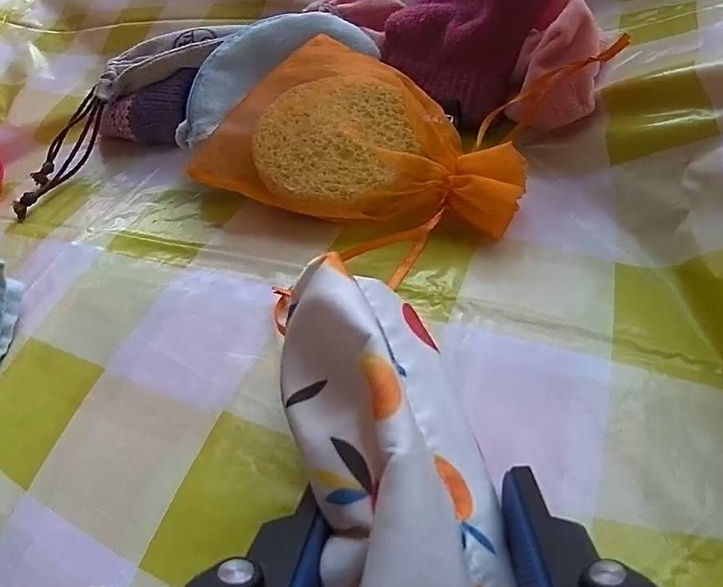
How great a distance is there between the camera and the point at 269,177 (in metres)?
0.215

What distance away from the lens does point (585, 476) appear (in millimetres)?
124

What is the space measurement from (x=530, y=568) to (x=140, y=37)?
50.1 cm

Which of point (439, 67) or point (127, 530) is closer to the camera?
point (127, 530)

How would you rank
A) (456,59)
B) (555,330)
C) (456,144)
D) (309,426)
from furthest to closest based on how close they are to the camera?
(456,59), (456,144), (555,330), (309,426)

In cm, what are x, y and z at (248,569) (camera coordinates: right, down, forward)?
(-2.1, 4.8, 7.7)

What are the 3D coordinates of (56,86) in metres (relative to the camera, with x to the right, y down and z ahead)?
(-0.300, -0.207, 0.386)

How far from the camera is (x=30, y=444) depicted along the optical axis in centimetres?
14.9

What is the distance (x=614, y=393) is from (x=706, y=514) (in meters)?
0.050

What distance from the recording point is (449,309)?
176 mm

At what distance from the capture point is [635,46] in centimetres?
24.0

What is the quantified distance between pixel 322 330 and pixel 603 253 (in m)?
0.142

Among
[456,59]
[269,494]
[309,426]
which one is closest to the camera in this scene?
[309,426]

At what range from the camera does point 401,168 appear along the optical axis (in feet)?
0.671

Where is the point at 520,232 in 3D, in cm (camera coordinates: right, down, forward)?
(6.7, -2.7, 20.5)

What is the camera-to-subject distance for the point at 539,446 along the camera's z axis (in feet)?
0.438

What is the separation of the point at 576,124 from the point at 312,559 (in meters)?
0.240

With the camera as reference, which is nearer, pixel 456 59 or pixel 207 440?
pixel 207 440

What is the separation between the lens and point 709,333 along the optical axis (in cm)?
15.0

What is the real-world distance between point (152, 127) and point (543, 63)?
23.9cm

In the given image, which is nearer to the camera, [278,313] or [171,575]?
[171,575]

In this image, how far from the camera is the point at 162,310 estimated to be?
191 millimetres

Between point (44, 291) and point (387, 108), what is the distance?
188 millimetres
